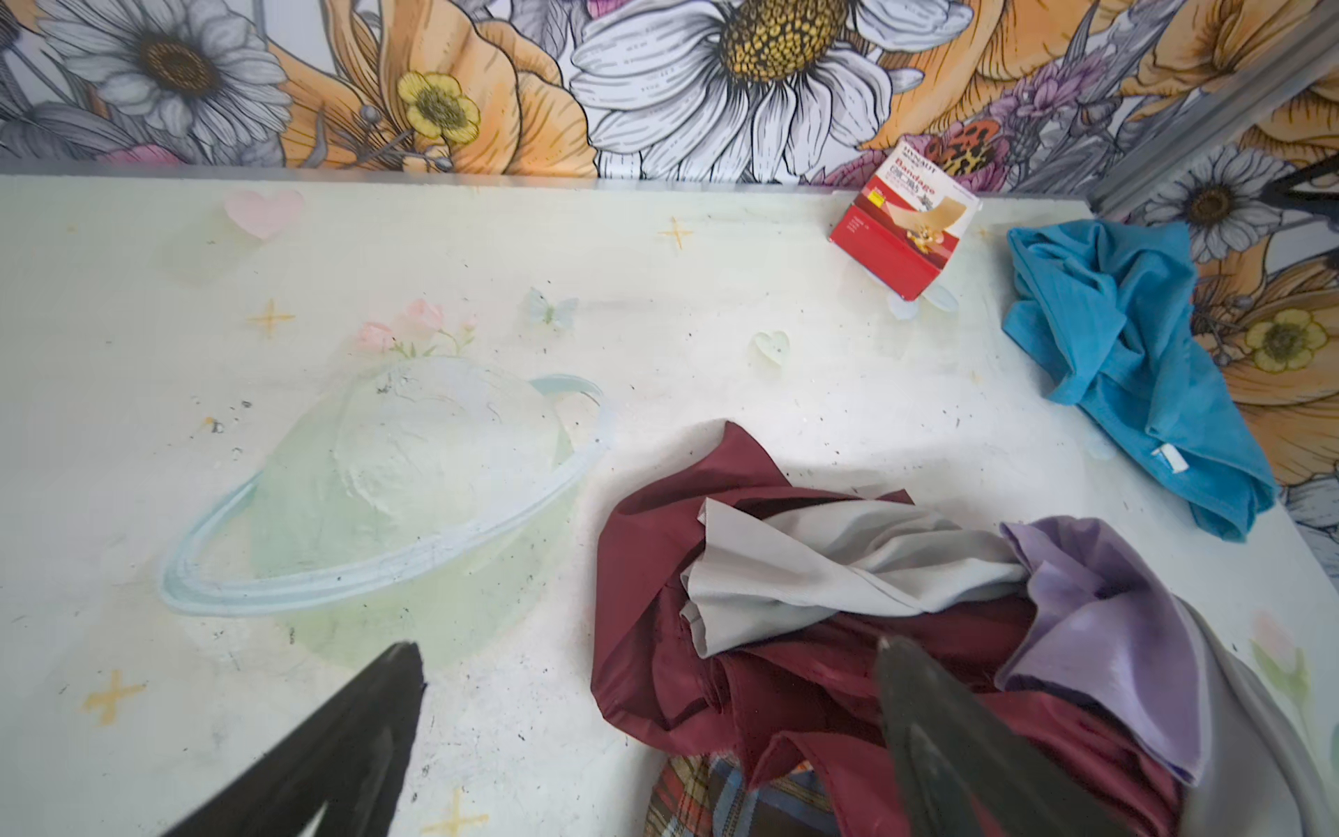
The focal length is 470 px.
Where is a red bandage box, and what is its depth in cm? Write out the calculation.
Pixel: (899, 231)
Edge pixels: (863, 187), (950, 255)
Apparent span = √((950 − 863)² + (255 − 187)²) = 110 px
Actual span ≈ 10.3 cm
Depth = focal length × actual span ÷ apparent span = 470 × 10.3 ÷ 110 = 44.0 cm
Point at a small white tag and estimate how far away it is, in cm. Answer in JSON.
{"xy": [1169, 451], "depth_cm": 42.4}
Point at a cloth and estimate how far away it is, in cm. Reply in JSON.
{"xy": [918, 553], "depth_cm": 28.5}
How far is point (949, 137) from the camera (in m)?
0.518
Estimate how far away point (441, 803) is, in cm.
25.1
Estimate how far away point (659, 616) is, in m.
0.268
